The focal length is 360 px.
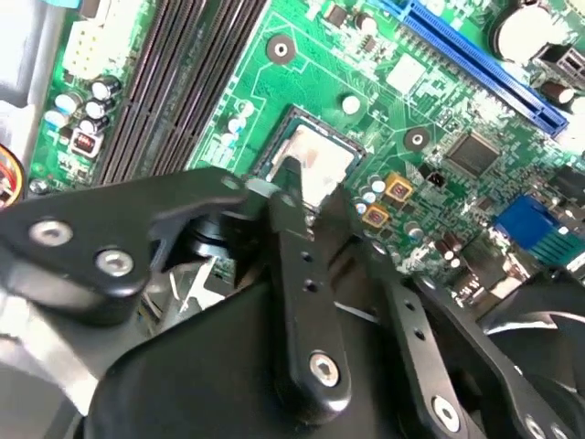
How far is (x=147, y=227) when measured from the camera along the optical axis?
0.258 feet

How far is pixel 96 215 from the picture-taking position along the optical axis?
74 mm

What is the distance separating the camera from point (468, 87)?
0.158 metres

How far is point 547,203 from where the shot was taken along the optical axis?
0.611ft

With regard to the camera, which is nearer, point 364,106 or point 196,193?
point 196,193

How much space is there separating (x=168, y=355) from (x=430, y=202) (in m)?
0.162

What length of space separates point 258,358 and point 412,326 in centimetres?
4.0

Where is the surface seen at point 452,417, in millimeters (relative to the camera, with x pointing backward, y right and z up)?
(-66, 30, -37)

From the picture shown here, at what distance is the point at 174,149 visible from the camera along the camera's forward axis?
167 mm

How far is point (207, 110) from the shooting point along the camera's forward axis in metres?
0.157

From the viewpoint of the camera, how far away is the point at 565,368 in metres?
0.140

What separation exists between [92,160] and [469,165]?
18.4 centimetres

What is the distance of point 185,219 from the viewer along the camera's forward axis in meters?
0.092

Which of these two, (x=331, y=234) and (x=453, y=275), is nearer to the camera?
(x=331, y=234)

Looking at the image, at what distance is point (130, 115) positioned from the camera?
0.159m

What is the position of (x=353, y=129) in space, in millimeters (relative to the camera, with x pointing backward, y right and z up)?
(-168, 29, 41)

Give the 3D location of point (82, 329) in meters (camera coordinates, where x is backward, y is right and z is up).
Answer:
(-0.064, -0.037, -0.020)

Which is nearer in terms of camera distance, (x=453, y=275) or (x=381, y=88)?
(x=381, y=88)

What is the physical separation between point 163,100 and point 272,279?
10.9 centimetres

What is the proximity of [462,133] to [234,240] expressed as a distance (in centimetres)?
12.3

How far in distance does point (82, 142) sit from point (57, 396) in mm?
159

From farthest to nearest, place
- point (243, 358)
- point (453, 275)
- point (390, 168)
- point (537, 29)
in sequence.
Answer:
point (453, 275)
point (390, 168)
point (537, 29)
point (243, 358)

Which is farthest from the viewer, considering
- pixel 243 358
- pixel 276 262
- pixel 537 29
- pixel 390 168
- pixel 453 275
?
pixel 453 275
